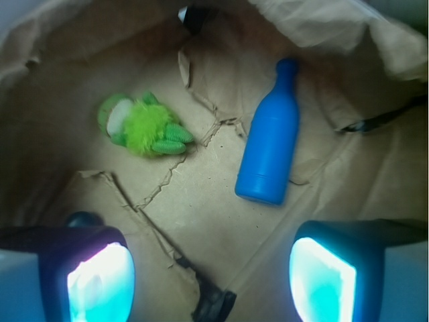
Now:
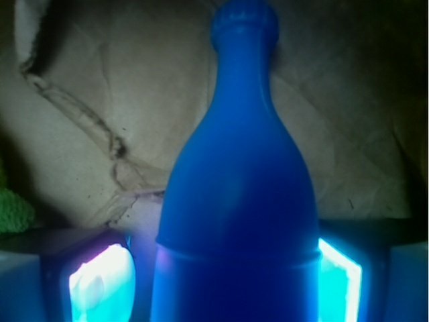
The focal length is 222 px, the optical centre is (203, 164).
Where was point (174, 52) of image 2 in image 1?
[227, 73]
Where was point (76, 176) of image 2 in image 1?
[199, 120]
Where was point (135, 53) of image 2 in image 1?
[214, 76]
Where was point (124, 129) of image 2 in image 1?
[214, 102]
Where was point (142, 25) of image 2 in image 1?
[214, 66]
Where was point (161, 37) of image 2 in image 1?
[221, 69]
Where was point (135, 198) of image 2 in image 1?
[221, 124]
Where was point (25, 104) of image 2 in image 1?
[177, 99]
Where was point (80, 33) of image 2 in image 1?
[196, 72]
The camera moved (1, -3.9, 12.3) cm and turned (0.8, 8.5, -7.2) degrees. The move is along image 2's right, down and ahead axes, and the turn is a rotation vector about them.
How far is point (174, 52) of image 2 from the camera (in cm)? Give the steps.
Match in image 1: (227, 73)
Lens distortion: small
Without the rotation = (227, 73) rotated by (-0.8, -8.5, 7.2) degrees = (205, 79)
Disparity in x = 205 - 174 = 31 px
Pixels from centre = 205 - 203 = 2 px
Depth = (focal length · move right - pixels from centre · move ahead) / disparity = (222 · 1 - 2 · 12.3) / 31 = (222 - 24.6) / 31 = 197.4 / 31 = 6.4 cm
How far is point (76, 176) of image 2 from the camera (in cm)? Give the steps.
Match in image 1: (199, 120)
Lens distortion: small
Without the rotation = (199, 120) rotated by (-0.8, -8.5, 7.2) degrees = (171, 120)
Disparity in x = 171 - 76 = 95 px
Pixels from centre = 171 - 203 = -32 px
Depth = (focal length · move right - pixels from centre · move ahead) / disparity = (222 · 1 - (-32) · 12.3) / 95 = (222 - (-393.6)) / 95 = 615.6 / 95 = 6.5 cm
